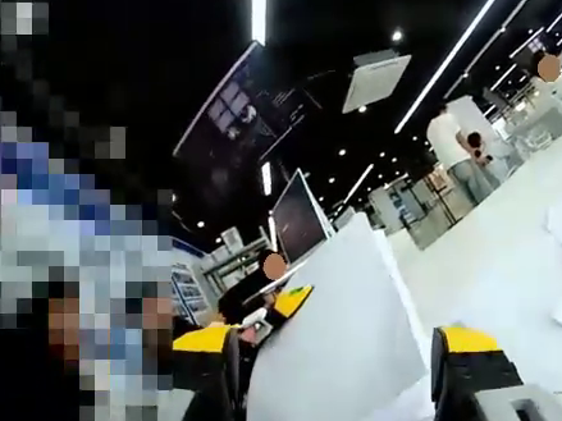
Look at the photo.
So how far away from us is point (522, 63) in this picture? About 1.65 m.
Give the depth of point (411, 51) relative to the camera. About 3.11 m.
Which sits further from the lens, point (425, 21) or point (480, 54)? Point (480, 54).
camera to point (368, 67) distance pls About 2.74 m.
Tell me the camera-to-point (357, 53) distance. About 2.87 m.
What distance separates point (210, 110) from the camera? About 0.95 m.
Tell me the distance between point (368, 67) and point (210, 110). About 2.55 m.
